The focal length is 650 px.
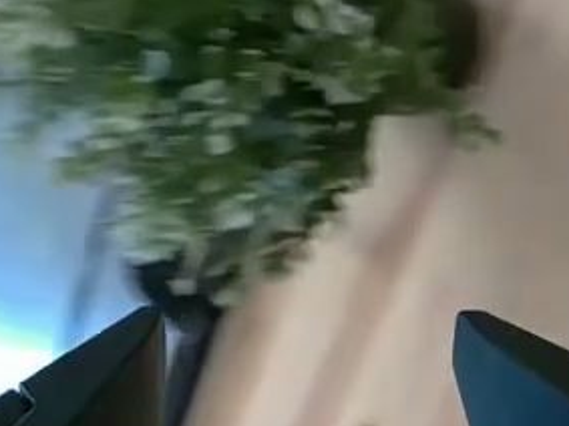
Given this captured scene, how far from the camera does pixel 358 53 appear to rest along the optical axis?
0.16m

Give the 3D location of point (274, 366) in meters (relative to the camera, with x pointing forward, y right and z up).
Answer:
(0.370, -0.006, -0.088)

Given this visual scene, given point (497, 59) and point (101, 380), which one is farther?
point (497, 59)

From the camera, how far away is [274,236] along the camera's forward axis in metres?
0.21

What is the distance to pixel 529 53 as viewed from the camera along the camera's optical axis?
11.05 inches

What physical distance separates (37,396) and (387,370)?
0.881 feet

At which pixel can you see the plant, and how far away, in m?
(204, 49), 0.154 m

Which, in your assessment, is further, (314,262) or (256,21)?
(314,262)

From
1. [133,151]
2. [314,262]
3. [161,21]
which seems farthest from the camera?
[314,262]

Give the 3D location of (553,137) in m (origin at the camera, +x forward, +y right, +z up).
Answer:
(0.273, 0.110, 0.031)

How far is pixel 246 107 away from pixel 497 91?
163 mm

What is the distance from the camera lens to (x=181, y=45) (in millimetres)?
153

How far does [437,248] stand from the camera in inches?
12.04

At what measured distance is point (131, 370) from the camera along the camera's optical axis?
0.09 metres

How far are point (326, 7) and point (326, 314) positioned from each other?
0.726 feet

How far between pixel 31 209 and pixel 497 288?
2214 mm

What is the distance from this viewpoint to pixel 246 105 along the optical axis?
6.45 inches

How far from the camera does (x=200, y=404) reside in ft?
1.35
